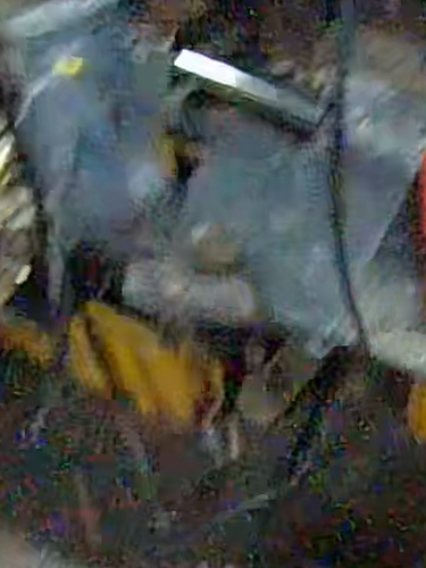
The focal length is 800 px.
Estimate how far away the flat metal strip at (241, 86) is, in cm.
58.3
